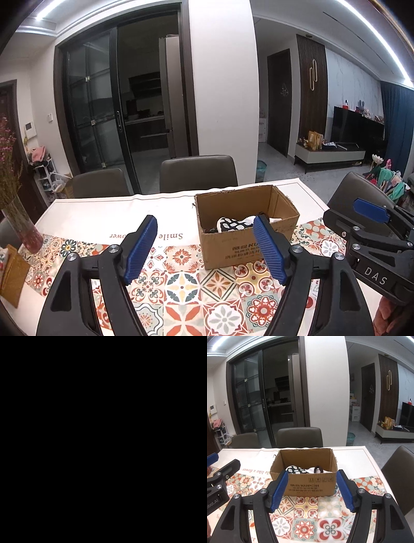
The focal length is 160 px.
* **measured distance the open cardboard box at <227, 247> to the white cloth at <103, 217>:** 53.4cm
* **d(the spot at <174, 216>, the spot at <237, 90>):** 120.3cm
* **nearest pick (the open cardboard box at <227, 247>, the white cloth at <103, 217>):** the open cardboard box
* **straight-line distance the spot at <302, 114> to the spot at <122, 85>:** 361.5cm
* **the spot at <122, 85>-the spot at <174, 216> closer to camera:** the spot at <174, 216>
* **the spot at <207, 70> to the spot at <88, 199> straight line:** 130.0cm
